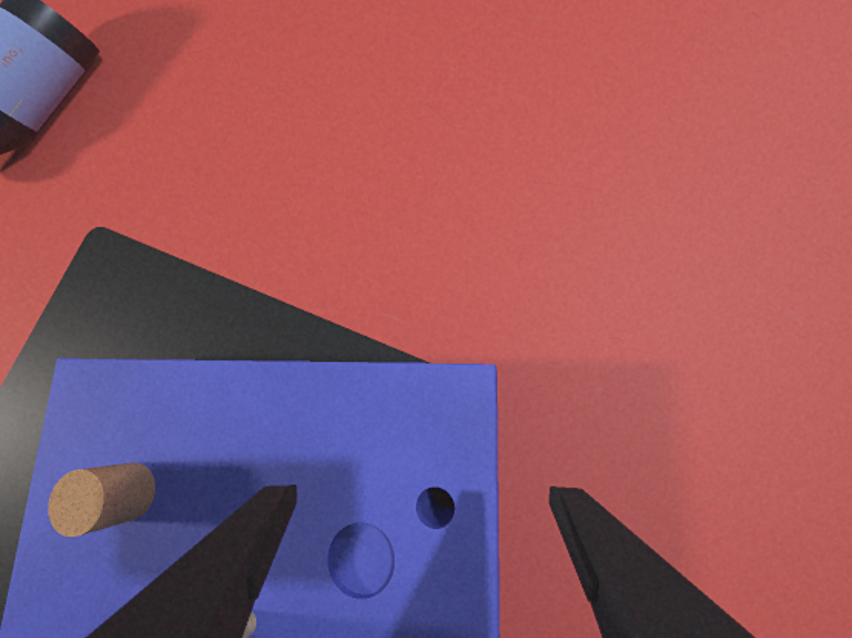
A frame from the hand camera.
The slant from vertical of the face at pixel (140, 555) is 90°.
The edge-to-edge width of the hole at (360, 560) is 2.5 cm.
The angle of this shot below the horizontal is 76°.
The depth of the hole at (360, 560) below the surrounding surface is 0.5 cm.
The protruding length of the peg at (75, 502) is 2.6 cm.
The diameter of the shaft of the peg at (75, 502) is 2.2 cm.
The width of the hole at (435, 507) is 1.4 cm.
